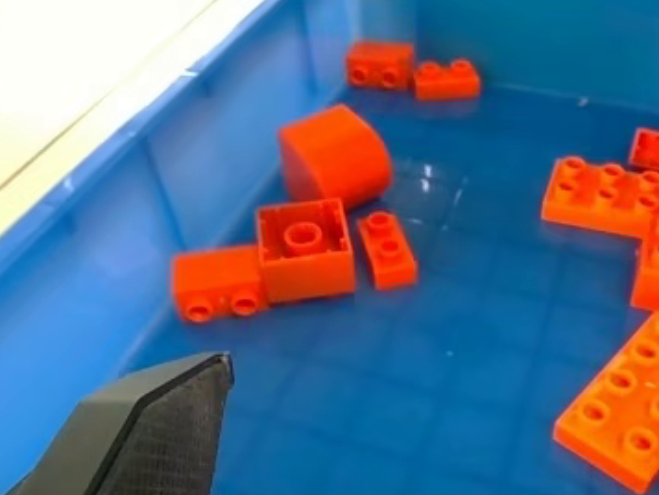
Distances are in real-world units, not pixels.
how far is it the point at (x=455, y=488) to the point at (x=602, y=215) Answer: approx. 12.2 cm
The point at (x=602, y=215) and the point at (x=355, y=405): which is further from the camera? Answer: the point at (x=602, y=215)
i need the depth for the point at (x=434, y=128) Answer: approx. 32.5 cm
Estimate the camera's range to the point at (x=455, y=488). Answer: approx. 19.0 cm
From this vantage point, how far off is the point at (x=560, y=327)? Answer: approx. 22.8 cm
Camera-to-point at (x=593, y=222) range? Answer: approx. 26.1 cm
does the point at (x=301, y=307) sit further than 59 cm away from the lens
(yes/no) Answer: no
